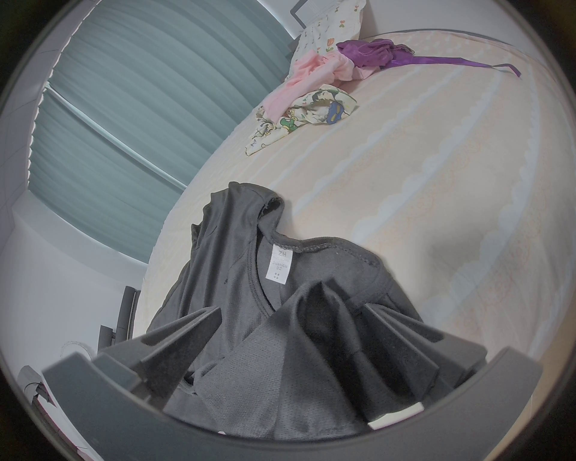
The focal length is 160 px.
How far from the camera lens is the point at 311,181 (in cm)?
18.3

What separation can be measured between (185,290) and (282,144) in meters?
0.330

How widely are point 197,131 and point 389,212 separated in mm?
1663

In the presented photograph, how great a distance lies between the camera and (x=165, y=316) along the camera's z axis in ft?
0.954

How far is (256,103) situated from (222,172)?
1.202 m

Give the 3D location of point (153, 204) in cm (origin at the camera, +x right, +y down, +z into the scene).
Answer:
(-154.9, -30.1, 143.4)

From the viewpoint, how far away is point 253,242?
0.187 metres

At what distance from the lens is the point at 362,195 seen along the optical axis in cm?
13.1

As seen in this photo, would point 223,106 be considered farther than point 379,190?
Yes

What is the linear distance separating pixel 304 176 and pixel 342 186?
6.3 cm

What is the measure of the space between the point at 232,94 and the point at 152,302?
63.17 inches

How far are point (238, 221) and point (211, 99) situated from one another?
4.949 ft

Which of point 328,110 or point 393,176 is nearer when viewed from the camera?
point 393,176

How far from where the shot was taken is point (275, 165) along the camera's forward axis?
262 millimetres

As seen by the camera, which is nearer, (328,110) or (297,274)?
(297,274)

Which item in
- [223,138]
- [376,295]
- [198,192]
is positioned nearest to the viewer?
[376,295]

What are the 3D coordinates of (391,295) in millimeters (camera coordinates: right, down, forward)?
(63, 39, 80)

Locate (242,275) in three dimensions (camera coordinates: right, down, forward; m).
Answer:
(-0.053, 0.053, 0.176)

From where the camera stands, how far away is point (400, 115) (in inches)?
5.46

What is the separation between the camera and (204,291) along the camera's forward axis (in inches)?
7.93

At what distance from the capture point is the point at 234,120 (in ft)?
4.018

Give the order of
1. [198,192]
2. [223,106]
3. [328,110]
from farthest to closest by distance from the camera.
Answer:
[223,106]
[198,192]
[328,110]

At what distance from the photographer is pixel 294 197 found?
0.619 ft
